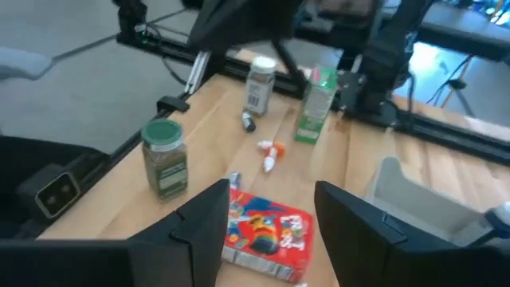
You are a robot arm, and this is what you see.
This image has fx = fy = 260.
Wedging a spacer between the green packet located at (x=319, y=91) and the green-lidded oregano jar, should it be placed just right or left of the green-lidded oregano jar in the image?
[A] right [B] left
A

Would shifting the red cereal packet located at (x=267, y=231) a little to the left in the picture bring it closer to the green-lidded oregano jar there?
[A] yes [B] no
A

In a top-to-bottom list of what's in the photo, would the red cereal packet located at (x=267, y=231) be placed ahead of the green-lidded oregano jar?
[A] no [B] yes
A

